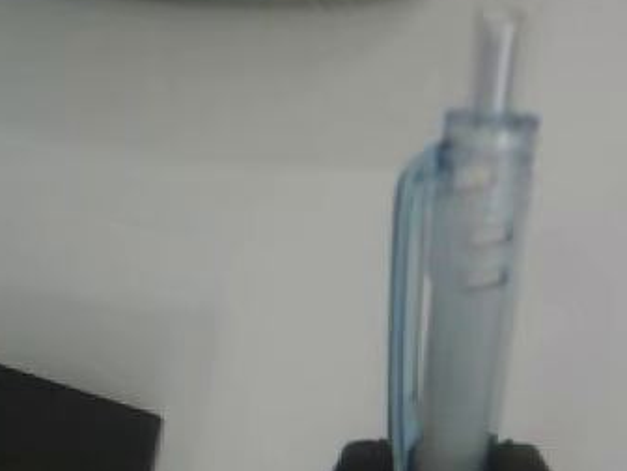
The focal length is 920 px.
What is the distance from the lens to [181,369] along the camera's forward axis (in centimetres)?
28.7

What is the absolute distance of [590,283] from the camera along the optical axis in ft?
0.88

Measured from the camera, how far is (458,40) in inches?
12.05

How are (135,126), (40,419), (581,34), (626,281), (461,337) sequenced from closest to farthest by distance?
(461,337) → (40,419) → (626,281) → (581,34) → (135,126)

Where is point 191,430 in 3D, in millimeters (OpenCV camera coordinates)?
(-36, 58, 279)

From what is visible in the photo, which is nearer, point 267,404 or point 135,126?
point 267,404

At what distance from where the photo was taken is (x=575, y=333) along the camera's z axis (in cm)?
26.3

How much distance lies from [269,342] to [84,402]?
6.9 centimetres

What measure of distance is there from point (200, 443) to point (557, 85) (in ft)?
0.52

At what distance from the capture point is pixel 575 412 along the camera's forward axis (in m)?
0.26

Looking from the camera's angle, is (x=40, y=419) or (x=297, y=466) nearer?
(x=40, y=419)

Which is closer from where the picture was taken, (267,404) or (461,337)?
(461,337)

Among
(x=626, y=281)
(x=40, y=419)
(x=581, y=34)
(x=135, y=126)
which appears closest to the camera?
(x=40, y=419)

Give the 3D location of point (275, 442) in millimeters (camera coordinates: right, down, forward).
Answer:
(-11, 61, 272)

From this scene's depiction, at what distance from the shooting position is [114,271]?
0.995 feet

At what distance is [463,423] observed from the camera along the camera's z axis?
106 millimetres

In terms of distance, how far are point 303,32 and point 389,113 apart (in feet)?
0.14

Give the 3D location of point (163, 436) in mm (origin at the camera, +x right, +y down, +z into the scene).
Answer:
(-44, 60, 280)

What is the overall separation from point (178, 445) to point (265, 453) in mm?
27

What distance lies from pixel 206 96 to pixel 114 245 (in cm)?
5.9

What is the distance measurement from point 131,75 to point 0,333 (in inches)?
3.78

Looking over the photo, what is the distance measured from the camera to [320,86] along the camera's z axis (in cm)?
31.1

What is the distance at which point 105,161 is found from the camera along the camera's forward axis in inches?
12.54
